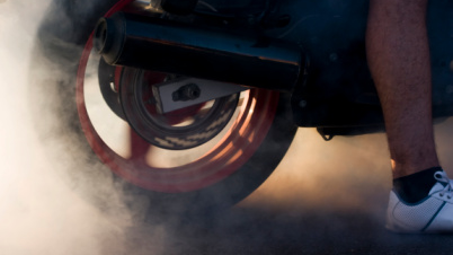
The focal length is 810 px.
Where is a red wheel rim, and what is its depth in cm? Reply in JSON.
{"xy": [200, 167], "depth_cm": 186.4}
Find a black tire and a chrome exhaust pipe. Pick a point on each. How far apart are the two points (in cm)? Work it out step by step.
Black tire: at (83, 143), depth ≈ 169.4 cm
Chrome exhaust pipe: at (197, 51), depth ≈ 158.2 cm
Offset across the image ≈ 29.7 cm
Depth offset = 169.4 − 158.2 = 11.2 cm
Total distance = √(offset across the image² + depth offset²) = √(29.7² + 11.2²) = 31.7 cm
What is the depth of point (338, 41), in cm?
171.7
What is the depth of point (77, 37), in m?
1.671
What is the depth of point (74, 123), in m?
1.688
